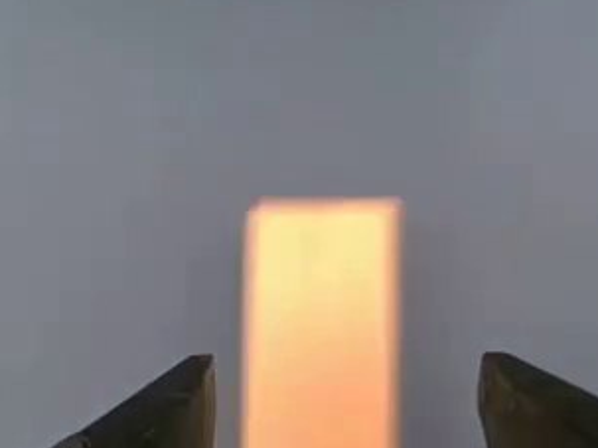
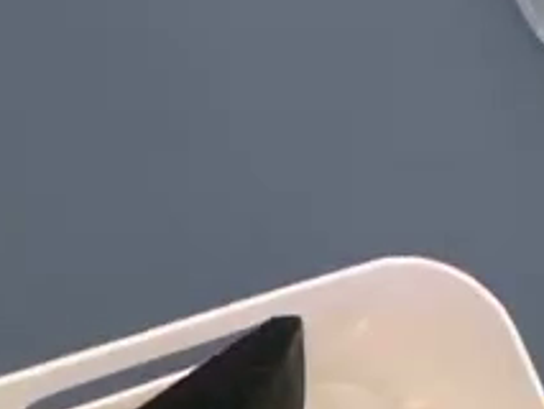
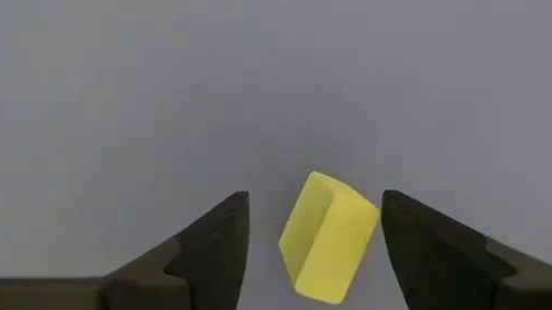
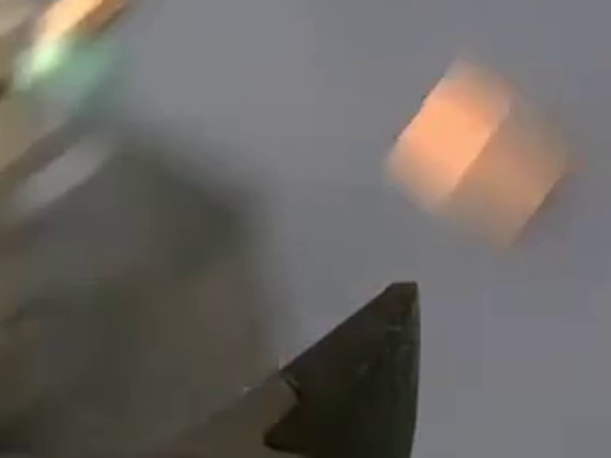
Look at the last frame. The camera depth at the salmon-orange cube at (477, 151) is 8.6 inches.
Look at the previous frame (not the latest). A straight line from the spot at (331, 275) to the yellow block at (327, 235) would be 0.4 inches long.
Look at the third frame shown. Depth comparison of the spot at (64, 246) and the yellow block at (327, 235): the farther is the spot at (64, 246).
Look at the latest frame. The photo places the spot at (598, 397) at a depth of 9.2 inches.
